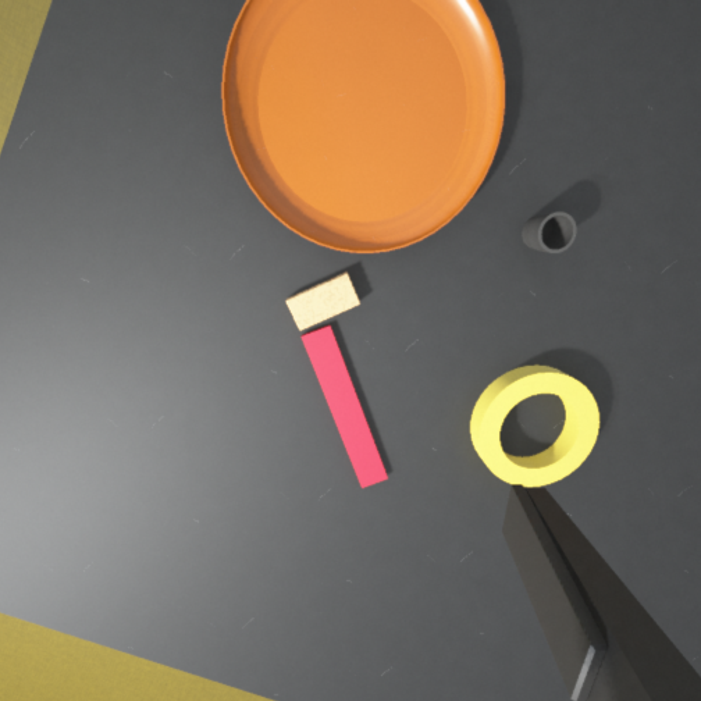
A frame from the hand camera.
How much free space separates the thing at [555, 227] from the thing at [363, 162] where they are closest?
About 55mm

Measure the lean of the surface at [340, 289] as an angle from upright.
About 90 deg

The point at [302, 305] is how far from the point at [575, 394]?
About 256mm

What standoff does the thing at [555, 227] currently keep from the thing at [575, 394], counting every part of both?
About 104mm

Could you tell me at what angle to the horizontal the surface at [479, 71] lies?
About 25 deg

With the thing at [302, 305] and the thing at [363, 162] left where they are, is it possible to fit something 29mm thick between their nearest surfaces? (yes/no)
No

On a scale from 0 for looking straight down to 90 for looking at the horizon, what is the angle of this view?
About 15 deg

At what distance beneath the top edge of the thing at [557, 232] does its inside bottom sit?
About 30mm

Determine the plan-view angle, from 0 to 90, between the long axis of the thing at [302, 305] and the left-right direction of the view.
About 23 deg

